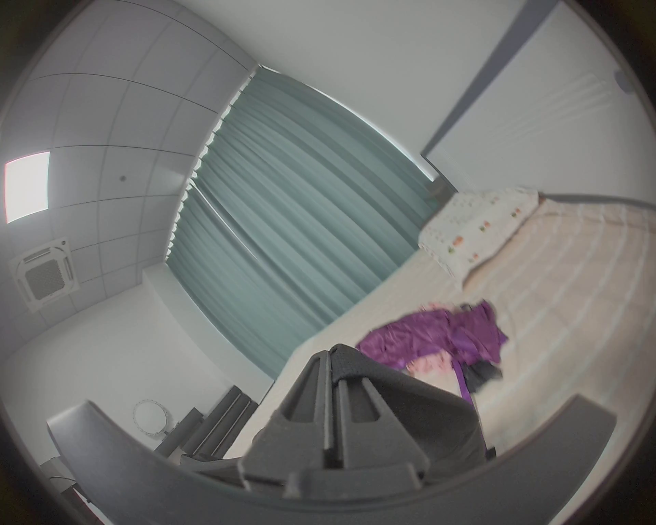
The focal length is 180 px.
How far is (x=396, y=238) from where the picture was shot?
1.454 metres

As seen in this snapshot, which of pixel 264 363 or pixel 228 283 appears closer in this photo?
pixel 228 283

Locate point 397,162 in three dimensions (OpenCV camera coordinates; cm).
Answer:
(58.4, -83.3, 129.6)

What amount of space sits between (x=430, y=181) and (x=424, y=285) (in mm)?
979

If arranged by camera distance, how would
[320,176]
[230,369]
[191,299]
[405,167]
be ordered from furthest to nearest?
[191,299]
[230,369]
[320,176]
[405,167]

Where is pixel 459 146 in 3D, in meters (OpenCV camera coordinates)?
(0.587, -0.517, 0.585)

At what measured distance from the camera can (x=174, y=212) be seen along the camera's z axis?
2.029 m

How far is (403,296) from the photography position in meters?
0.833

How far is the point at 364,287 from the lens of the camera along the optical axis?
5.357 feet

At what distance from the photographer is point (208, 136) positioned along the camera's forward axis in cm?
161.6

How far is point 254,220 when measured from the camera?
1.745 m

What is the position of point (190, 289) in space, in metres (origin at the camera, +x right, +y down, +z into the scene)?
(-2.232, 0.439, 2.426)

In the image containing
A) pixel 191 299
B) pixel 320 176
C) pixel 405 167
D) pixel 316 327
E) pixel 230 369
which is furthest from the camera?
pixel 191 299

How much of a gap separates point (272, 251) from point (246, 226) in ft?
1.352

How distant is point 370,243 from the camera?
151.9 cm

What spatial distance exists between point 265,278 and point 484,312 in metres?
1.903

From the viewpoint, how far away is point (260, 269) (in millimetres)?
1888

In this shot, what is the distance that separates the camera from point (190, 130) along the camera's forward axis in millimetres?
1362

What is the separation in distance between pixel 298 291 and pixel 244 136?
1769 millimetres

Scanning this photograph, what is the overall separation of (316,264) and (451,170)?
1.320 meters

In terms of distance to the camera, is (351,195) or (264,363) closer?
(351,195)

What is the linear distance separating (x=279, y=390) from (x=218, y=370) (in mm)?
1739

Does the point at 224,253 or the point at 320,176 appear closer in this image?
the point at 320,176
